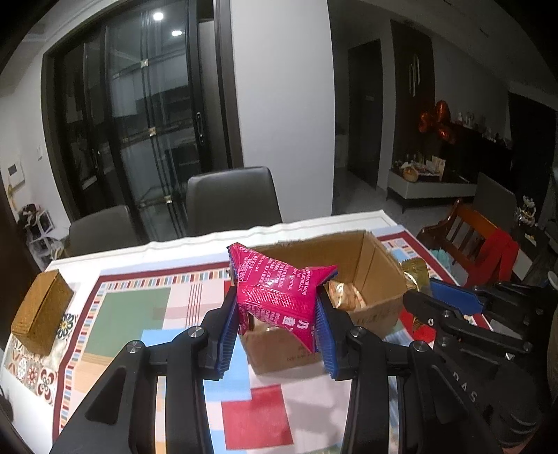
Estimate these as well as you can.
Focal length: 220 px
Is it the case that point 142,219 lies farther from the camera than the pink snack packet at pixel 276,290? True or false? True.
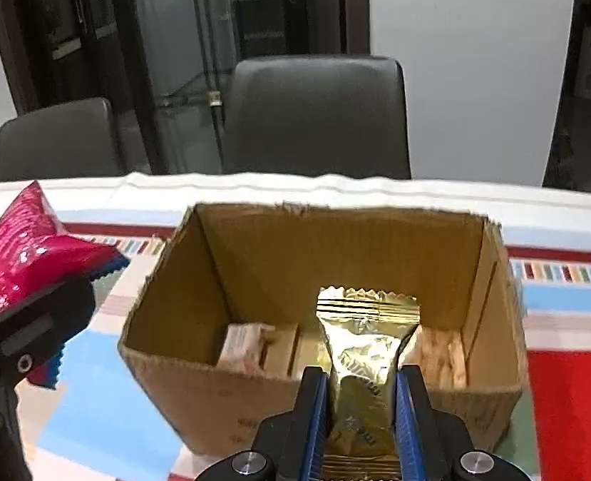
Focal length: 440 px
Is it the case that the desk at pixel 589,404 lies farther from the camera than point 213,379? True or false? True.
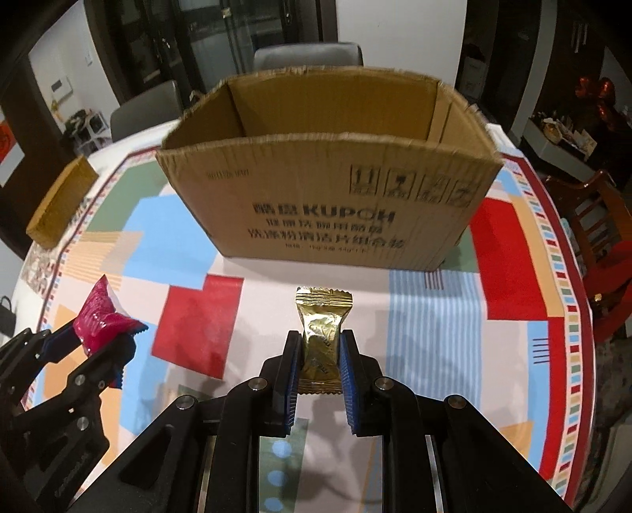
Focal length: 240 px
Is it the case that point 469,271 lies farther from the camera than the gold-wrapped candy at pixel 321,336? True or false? True.
